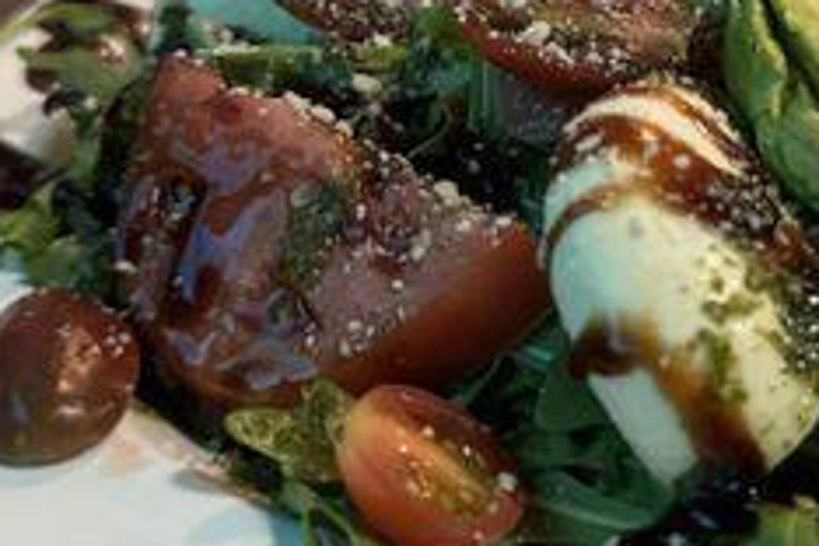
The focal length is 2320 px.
Q: Report the point-to-point distance between the sliced tomato @ 306,253 and the mozzarella slice @ 680,285. [m]
A: 0.067 m
Q: How far back from the lens is the sliced tomato @ 306,253? [m]
A: 0.355 m
Q: Camera-to-pixel 523,530 range? [m]
A: 0.335 m
Q: In this picture, how far from the camera is the mozzarella slice @ 680,285? [m]
A: 0.317 m
Q: Calculate the distance from pixel 288,222 to the mixed green @ 715,183. [m]
A: 0.071 m
Q: What's the depth to pixel 425,211? [m]
A: 0.356 m
Q: What is the Euclidean distance between pixel 523,530 and pixel 351,288? [m]
A: 0.046 m
Q: If I'm looking through this camera, how far away is the mixed green? [m]
A: 0.330 m
